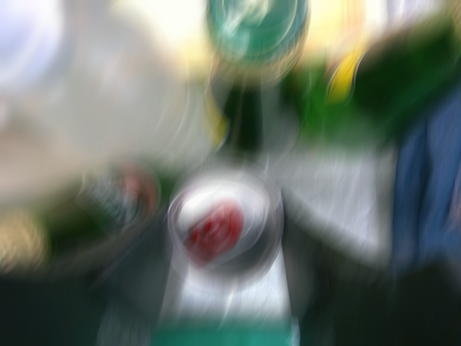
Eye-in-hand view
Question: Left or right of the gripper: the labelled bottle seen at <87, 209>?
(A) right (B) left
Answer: (B)

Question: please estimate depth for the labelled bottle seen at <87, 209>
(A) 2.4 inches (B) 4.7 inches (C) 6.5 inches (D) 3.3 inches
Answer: (B)

